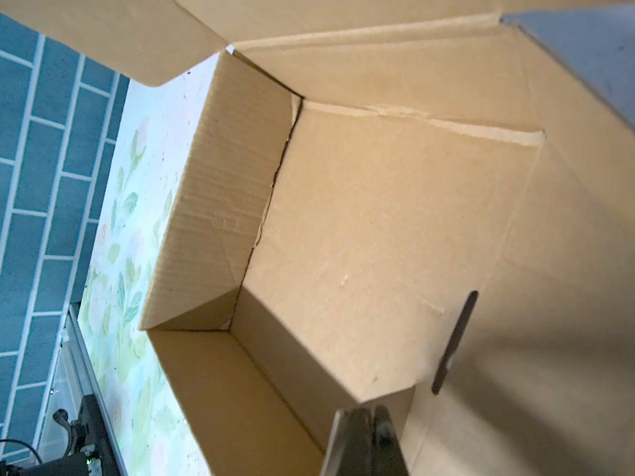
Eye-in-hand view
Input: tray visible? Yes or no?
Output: yes
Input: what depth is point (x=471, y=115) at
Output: 4.3 in
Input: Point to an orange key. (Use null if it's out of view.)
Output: null
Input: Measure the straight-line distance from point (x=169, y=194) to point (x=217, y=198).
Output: 6.5 in
